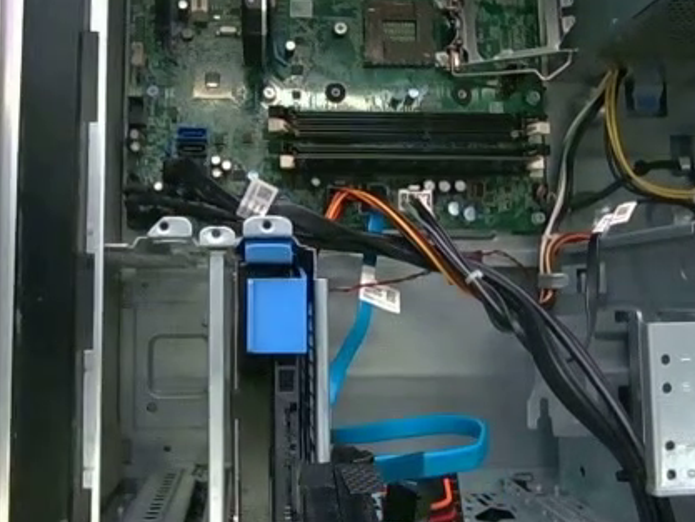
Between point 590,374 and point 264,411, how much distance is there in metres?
0.149

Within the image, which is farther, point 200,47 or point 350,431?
point 200,47

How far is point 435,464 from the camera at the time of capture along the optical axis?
0.205m

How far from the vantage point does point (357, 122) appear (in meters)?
0.377

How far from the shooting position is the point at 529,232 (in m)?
0.400

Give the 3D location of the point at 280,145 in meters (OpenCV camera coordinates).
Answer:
(-0.037, -0.063, 0.360)

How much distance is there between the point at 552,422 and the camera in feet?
1.142

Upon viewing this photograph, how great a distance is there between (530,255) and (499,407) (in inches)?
3.63

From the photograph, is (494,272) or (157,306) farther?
(157,306)

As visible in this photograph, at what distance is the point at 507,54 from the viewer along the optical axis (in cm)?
38.3

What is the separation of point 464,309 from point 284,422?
19.6 centimetres

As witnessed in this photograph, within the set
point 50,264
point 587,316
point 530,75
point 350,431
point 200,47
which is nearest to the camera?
point 50,264

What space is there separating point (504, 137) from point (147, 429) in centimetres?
26.4

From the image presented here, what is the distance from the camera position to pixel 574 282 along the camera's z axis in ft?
1.188

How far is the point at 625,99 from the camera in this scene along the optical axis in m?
0.418

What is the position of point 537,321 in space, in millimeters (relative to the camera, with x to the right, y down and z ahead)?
(86, 27, 309)

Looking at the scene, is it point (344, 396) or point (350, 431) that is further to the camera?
point (344, 396)

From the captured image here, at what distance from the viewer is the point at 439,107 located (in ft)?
1.283

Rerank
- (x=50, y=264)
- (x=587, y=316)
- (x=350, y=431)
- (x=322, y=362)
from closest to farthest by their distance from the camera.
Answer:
(x=50, y=264)
(x=322, y=362)
(x=350, y=431)
(x=587, y=316)

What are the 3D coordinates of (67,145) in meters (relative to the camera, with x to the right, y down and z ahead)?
(-0.091, -0.038, 0.208)

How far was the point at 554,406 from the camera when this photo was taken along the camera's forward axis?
348mm

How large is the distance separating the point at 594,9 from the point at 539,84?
0.054 metres

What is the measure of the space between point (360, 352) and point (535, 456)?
121 millimetres
